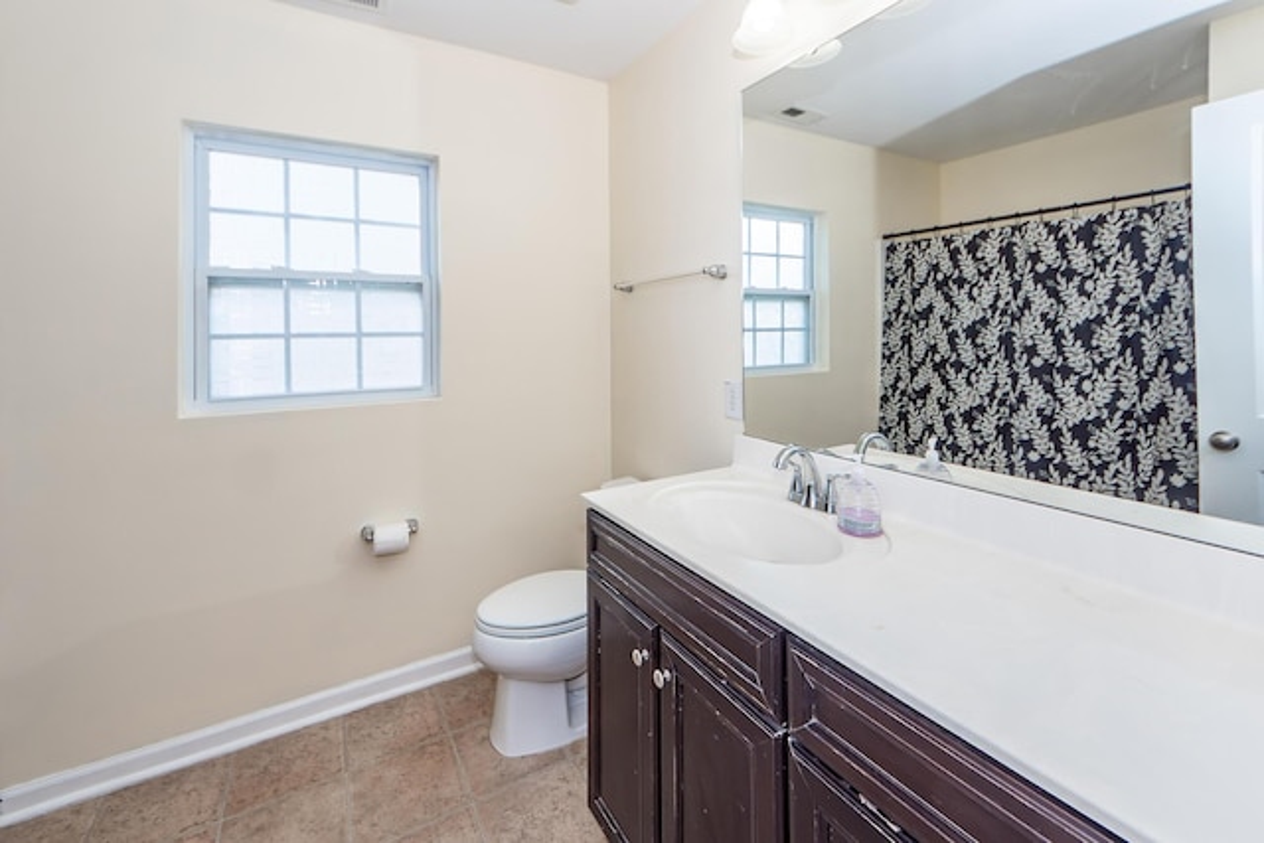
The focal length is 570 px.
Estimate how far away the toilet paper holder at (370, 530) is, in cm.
204.2
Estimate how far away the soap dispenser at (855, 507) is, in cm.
126.1
